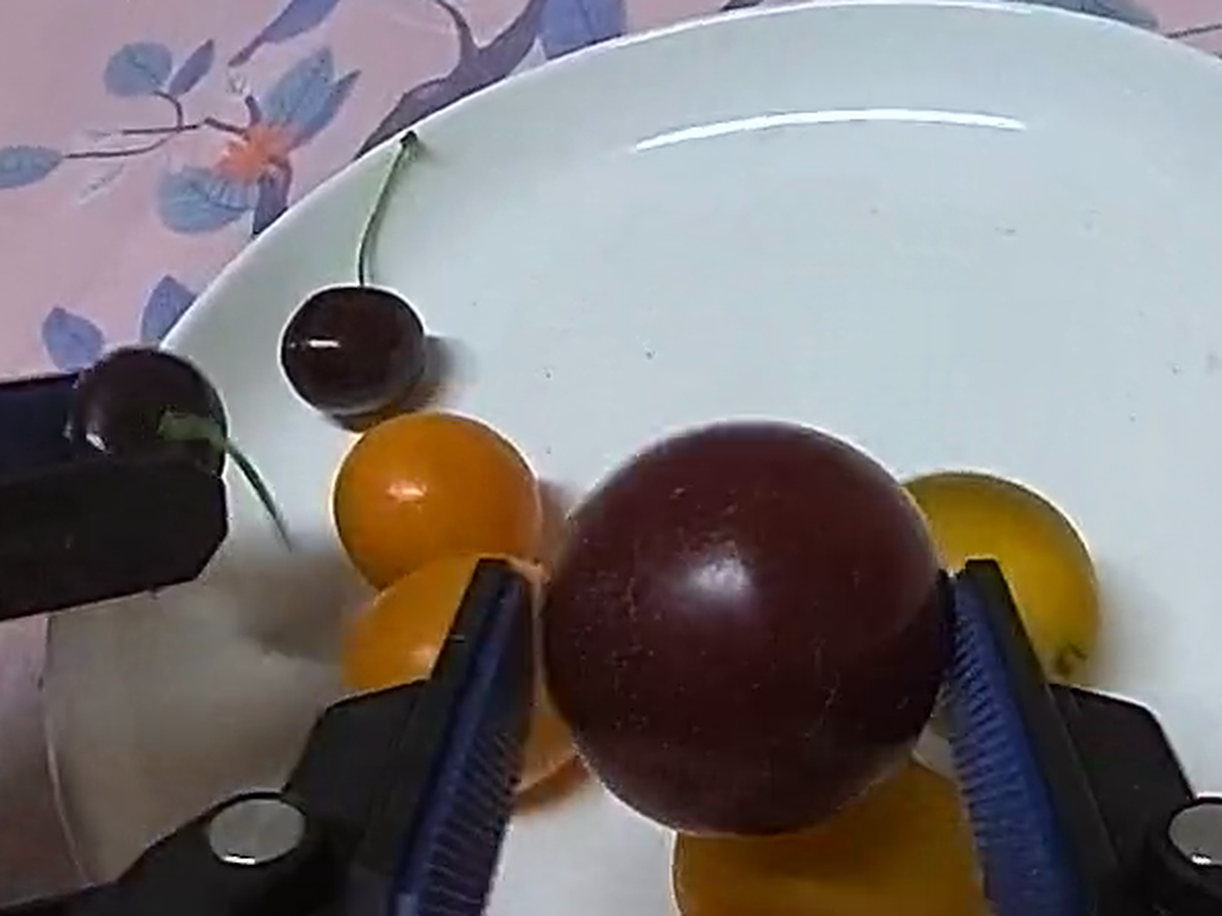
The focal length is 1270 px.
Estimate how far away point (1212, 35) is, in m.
0.30
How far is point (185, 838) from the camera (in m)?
0.07
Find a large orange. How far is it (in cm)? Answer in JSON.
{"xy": [422, 485], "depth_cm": 20.1}
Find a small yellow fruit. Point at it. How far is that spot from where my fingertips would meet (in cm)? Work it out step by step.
Where the fingertips would meet: pixel (753, 624), depth: about 12.9 cm
Small yellow fruit: pixel (980, 522), depth: about 17.0 cm
Ahead = object depth - fingertip depth = 17.0 - 12.9 = 4.1 cm
Right of the fingertips: about 3.2 cm
Down from the fingertips: about -0.2 cm
Total distance = sqrt(ahead^2 + right^2 + down^2) = sqrt(4.1^2 + 3.2^2 + (-0.2)^2) = 5.2 cm
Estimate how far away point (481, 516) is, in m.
0.20
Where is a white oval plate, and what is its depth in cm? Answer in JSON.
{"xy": [958, 235], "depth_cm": 26.3}
